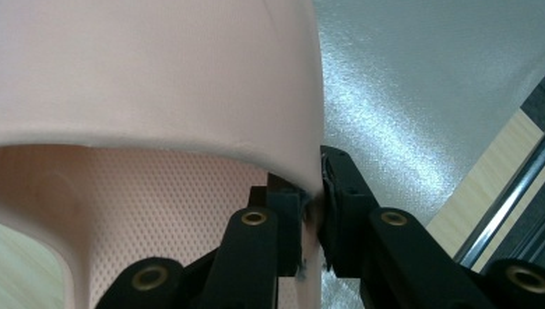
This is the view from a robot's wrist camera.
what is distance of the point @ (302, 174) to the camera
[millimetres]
About 90 millimeters
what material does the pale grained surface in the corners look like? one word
Wood
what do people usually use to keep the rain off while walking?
An umbrella
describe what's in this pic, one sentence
A close-up of black gripper fingers pinching the edge of a pale pink slipper with a textured insole.
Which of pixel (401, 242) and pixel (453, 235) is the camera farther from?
Pixel (453, 235)
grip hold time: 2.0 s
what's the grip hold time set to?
2.0 s
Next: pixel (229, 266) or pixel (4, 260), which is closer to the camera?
Pixel (229, 266)
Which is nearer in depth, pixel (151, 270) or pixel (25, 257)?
Pixel (151, 270)
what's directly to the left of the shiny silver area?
The pink slipper is directly to the left of it.
